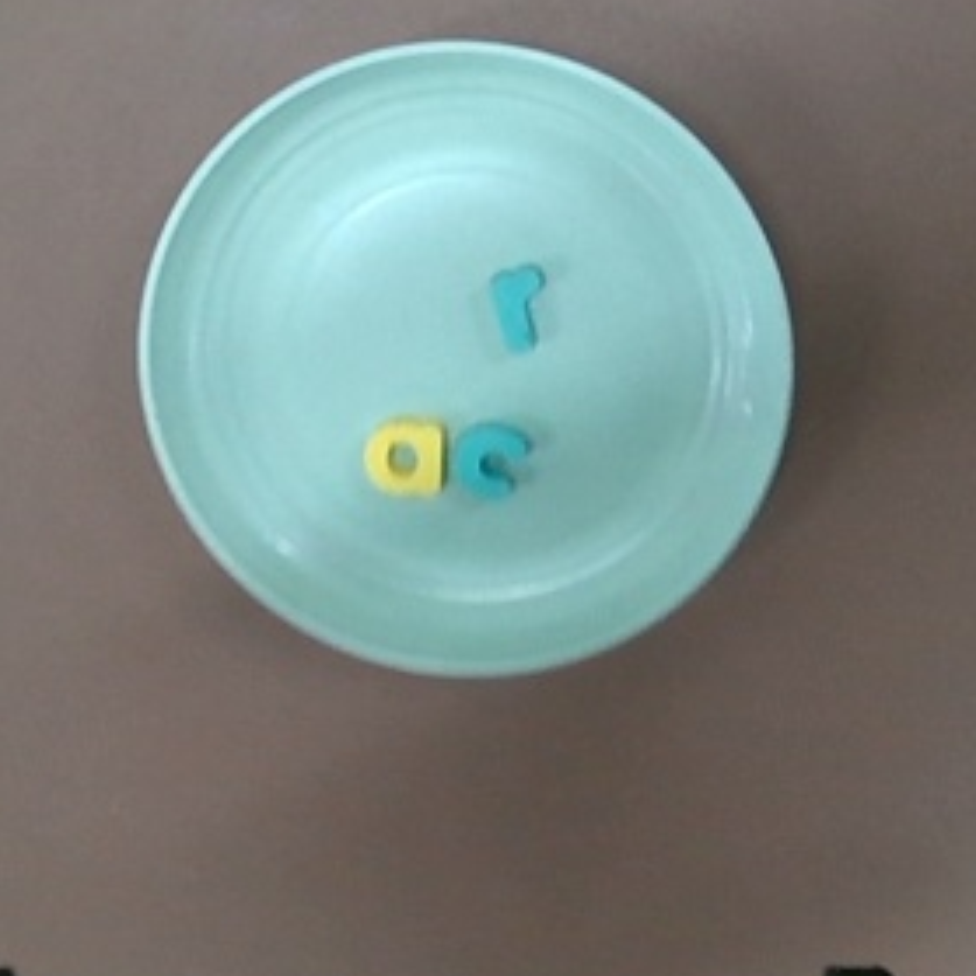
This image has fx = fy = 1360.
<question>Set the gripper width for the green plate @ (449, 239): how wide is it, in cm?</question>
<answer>Something like 19.6 centimetres.</answer>
